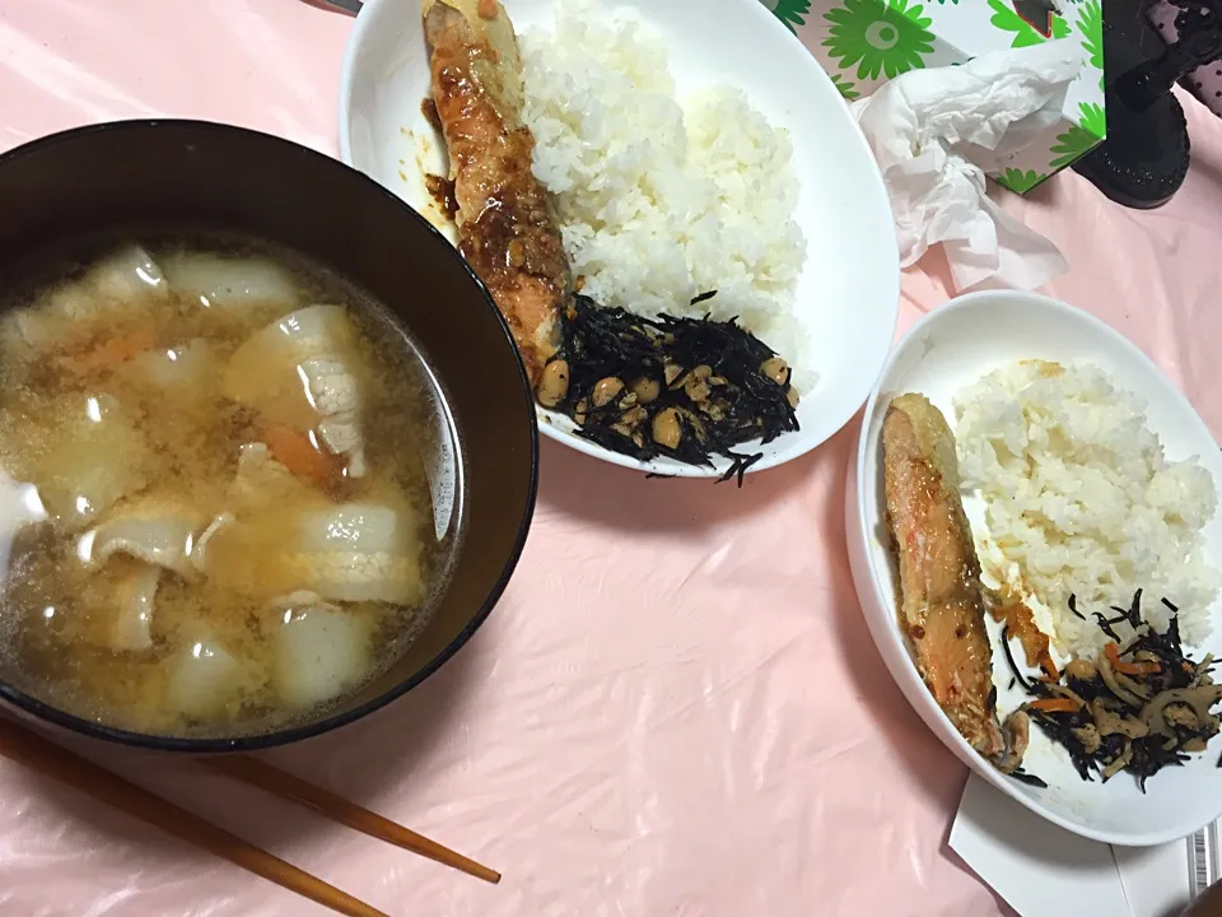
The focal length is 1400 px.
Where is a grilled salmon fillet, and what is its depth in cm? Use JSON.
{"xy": [941, 576], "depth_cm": 51.8}
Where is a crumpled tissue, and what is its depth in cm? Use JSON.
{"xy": [960, 152], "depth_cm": 62.0}
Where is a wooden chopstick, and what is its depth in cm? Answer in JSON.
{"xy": [344, 811], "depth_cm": 44.4}
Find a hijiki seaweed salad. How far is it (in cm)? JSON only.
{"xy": [671, 385], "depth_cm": 52.5}
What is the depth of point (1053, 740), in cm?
54.0
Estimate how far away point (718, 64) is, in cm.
59.4
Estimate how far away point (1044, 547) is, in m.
0.56
